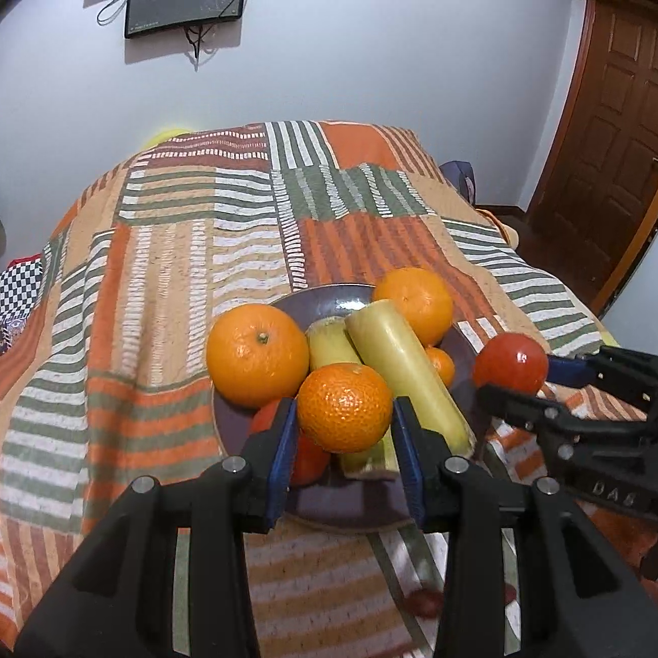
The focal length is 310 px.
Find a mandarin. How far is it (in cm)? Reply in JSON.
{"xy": [344, 408], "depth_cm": 10.4}
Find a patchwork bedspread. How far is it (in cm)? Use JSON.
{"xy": [195, 243], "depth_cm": 29.2}
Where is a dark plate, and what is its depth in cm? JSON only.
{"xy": [325, 304], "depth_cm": 25.5}
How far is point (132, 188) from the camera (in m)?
0.289
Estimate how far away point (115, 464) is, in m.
0.151
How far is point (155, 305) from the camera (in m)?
0.246
